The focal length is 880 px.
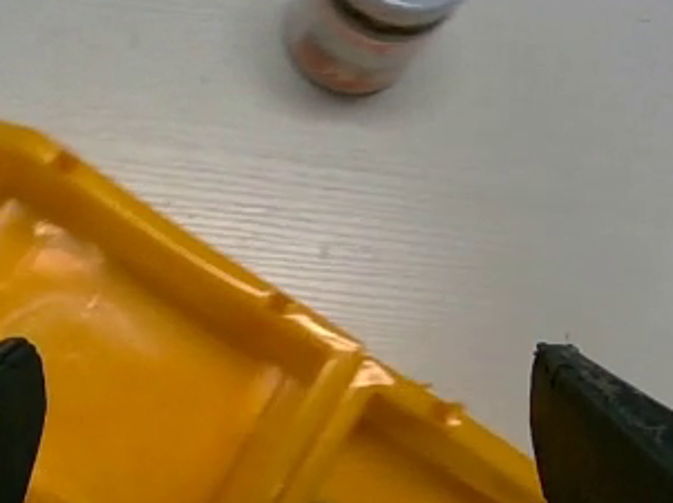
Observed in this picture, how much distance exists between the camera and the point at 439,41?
42.5 centimetres

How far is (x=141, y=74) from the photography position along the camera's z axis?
1.278 feet

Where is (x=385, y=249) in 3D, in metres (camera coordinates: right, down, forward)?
(0.022, -0.001, 0.402)

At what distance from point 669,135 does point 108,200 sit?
0.944 feet

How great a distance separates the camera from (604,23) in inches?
17.61

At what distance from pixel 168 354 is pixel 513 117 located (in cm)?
19.8

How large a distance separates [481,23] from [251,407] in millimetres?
216

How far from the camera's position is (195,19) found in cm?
39.9

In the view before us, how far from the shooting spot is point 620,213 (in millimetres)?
432

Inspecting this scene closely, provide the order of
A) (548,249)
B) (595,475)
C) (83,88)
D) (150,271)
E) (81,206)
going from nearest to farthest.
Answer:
(595,475)
(81,206)
(150,271)
(83,88)
(548,249)

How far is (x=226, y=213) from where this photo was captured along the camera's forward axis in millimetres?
388

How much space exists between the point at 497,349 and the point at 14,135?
229mm

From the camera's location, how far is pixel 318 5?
350 millimetres

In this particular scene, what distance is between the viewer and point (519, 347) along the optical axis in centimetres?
40.9

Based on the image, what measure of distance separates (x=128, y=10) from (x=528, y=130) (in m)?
0.196

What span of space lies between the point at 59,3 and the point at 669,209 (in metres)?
0.306

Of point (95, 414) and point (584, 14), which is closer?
point (95, 414)

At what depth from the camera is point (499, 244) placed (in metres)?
0.415

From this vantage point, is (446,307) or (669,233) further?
(669,233)

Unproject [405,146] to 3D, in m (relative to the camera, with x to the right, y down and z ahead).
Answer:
(0.032, -0.049, 0.412)

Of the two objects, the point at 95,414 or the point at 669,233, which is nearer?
the point at 95,414

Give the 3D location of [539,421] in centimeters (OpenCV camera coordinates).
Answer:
(3.3, 2.8, 14.3)

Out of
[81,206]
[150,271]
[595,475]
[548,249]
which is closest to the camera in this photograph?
[595,475]
